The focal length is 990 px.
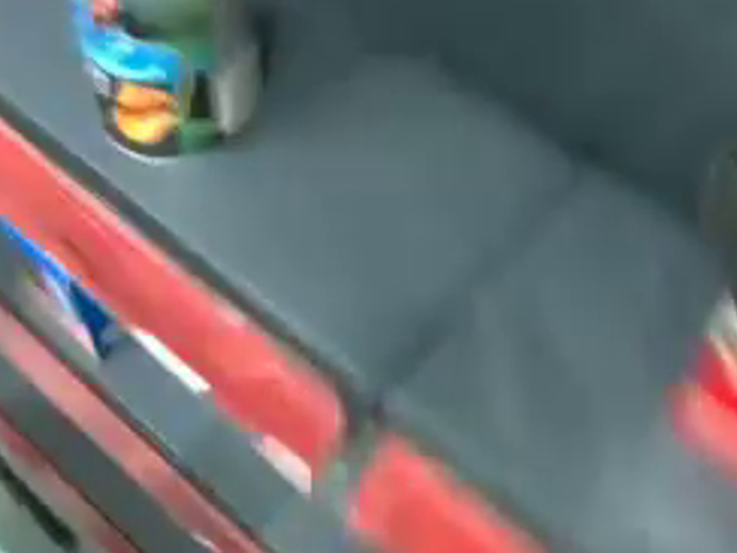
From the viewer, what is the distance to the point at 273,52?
404mm

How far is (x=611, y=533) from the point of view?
1.047ft

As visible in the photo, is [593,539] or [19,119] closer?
[593,539]

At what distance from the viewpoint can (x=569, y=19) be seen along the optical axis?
420mm

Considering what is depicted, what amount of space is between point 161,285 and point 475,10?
0.18 m

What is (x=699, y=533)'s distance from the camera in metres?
0.32

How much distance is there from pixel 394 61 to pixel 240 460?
0.41 metres

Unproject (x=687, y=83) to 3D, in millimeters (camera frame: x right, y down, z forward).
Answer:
(125, -78, 406)

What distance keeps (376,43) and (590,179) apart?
0.337 feet

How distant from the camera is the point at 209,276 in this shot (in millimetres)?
354

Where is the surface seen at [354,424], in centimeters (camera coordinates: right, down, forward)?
(-0.5, 4.8, 33.9)

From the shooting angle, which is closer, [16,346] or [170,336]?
[170,336]

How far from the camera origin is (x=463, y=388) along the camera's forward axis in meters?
0.34

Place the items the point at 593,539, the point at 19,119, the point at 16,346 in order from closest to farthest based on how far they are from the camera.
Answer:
1. the point at 593,539
2. the point at 19,119
3. the point at 16,346

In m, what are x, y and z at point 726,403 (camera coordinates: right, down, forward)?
(0.106, 0.037, 0.316)

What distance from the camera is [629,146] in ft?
1.28

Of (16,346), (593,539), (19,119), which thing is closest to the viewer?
(593,539)

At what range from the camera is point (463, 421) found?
333mm

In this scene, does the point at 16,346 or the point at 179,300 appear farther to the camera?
the point at 16,346

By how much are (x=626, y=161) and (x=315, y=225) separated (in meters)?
0.12

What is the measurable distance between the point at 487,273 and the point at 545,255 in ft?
0.07

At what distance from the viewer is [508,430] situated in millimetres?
332
